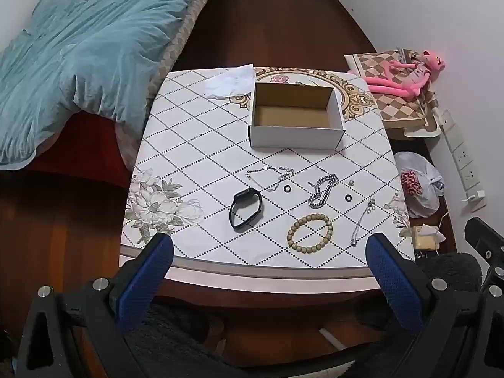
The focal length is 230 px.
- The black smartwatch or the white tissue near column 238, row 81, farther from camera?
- The white tissue.
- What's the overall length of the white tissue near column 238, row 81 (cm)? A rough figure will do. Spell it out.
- Thirteen centimetres.
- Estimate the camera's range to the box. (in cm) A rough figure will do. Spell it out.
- Fifty-two centimetres.
